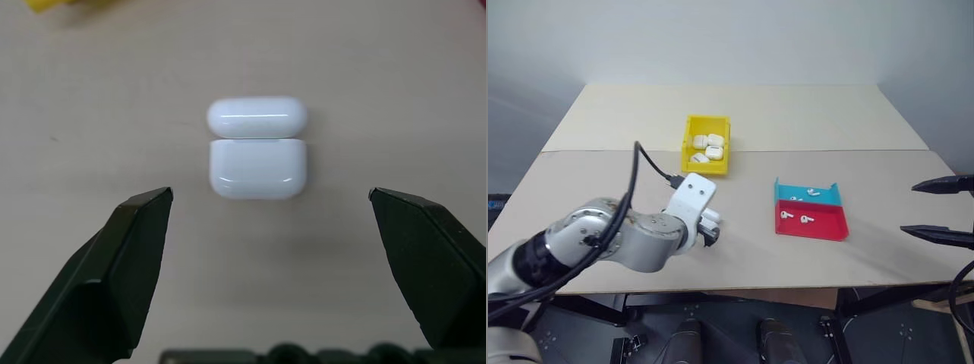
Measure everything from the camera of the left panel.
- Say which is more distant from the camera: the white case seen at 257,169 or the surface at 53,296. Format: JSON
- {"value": "white case seen at 257,169"}
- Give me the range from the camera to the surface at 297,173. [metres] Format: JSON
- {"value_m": 0.144}
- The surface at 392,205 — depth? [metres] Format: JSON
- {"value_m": 0.088}
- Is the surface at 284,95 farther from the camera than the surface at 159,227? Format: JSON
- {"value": true}
